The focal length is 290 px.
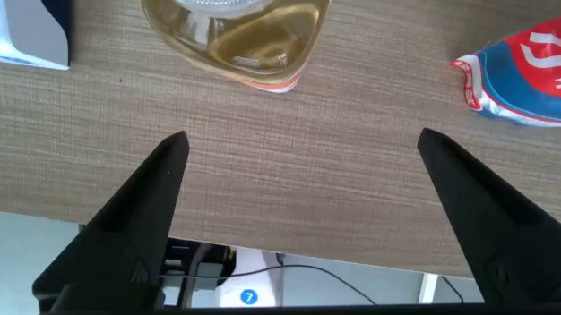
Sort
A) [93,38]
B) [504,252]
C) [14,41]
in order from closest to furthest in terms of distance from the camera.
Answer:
[504,252] < [14,41] < [93,38]

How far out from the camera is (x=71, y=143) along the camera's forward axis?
242 millimetres

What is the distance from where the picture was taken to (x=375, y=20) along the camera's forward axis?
0.225m

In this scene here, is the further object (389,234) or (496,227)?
(389,234)

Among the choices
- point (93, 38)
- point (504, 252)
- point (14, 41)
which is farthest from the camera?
point (93, 38)

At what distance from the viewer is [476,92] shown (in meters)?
0.218

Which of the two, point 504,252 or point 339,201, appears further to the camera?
point 339,201

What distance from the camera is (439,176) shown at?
0.359ft

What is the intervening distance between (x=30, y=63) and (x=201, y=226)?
183mm

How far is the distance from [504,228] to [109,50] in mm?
269

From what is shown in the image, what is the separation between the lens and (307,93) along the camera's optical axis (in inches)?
9.18

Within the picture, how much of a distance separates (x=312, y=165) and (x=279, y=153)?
0.029 meters

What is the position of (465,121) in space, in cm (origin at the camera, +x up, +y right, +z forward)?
(2.9, 14.9, 23.6)

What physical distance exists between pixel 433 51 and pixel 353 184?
122mm

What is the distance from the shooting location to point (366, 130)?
0.237 meters

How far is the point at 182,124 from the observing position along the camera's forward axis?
0.780 feet

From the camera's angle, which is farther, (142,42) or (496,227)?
(142,42)

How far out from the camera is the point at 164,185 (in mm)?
96

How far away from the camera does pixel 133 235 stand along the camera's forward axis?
0.073 m

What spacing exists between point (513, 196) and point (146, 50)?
246 mm

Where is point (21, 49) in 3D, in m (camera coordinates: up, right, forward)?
(0.070, -0.168, 0.186)

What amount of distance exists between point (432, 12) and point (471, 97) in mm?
73

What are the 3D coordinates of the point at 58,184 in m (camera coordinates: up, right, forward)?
(-0.023, -0.189, 0.247)
